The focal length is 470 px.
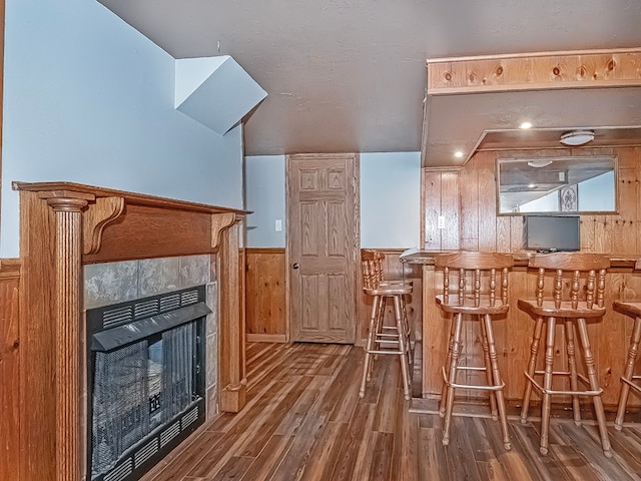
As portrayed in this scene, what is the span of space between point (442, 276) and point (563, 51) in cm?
139

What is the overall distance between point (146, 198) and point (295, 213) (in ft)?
10.1

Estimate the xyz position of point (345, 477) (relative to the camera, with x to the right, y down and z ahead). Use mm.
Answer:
(110, 1065, 2092)

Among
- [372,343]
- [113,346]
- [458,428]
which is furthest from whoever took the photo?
[372,343]

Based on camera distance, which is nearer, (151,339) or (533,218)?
(151,339)

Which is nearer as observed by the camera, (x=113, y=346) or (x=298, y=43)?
(x=113, y=346)

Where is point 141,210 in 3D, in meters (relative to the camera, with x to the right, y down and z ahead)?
(-0.77, -0.13, 2.01)

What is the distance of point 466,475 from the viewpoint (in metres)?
2.10

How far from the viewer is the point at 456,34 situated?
207 centimetres

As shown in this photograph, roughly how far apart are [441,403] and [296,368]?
1439mm

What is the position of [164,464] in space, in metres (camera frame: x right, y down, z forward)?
(-0.74, 1.07, 2.21)

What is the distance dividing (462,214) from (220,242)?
8.45ft

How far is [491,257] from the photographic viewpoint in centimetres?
237

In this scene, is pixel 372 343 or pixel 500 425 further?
pixel 372 343

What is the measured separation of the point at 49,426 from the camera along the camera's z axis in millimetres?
1537

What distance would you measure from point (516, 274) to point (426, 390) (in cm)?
94

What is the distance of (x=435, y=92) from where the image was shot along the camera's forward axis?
2338mm

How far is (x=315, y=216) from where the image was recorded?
4.86 m

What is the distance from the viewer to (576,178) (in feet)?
14.1

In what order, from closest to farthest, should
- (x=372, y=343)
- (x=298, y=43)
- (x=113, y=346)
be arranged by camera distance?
(x=113, y=346), (x=298, y=43), (x=372, y=343)

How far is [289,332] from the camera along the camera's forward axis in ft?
16.0

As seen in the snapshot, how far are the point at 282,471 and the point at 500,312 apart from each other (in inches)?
52.5

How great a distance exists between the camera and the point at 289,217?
4.91 metres
